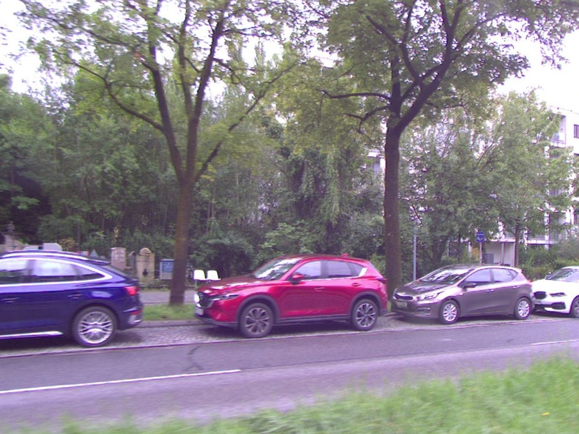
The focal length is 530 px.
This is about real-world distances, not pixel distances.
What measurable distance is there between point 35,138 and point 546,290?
25548 mm

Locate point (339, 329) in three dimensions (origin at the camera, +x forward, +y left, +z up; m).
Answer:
(11.27, -1.08, -2.31)

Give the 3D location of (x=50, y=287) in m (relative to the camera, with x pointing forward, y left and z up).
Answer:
(9.35, 4.13, -1.18)

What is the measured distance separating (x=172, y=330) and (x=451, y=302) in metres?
6.94

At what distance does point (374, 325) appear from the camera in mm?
11445

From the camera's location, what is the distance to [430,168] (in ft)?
84.2

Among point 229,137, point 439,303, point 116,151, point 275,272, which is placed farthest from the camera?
point 116,151

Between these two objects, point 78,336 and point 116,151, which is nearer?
point 78,336

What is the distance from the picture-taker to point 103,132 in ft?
89.5

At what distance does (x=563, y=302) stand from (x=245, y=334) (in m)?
9.81

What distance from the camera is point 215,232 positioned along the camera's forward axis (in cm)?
2674

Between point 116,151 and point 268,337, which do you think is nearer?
point 268,337

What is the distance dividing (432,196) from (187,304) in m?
16.5

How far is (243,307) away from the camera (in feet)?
35.8

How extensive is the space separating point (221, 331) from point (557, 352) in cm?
680

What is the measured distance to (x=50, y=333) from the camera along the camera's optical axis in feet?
32.3

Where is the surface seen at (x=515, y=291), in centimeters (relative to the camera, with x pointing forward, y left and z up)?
(1421, -619, -195)

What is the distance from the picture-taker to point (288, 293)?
11188 mm

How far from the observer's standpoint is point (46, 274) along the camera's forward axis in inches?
372

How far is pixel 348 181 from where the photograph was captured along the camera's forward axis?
29700mm

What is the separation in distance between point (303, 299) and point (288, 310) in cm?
46

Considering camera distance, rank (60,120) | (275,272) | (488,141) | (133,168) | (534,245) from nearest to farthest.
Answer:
(275,272) → (488,141) → (60,120) → (133,168) → (534,245)

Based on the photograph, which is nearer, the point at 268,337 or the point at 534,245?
the point at 268,337
